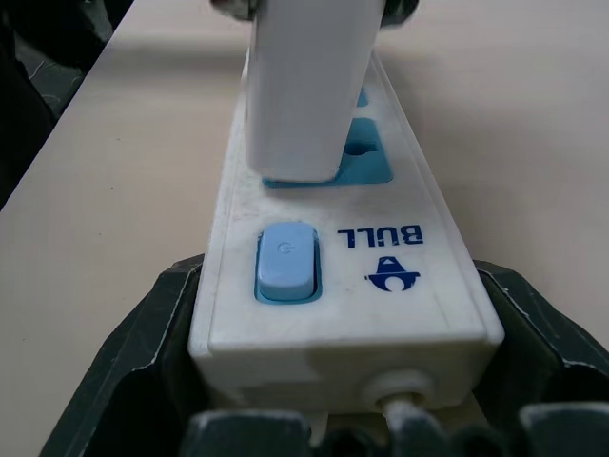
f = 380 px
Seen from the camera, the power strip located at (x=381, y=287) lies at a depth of 69 millimeters.
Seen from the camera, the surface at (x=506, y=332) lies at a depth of 67 millimeters.
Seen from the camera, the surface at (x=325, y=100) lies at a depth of 74 millimeters.
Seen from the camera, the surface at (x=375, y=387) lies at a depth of 68 millimeters.
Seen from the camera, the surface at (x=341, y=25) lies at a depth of 62 millimeters.
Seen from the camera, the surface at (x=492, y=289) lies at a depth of 73 millimeters.
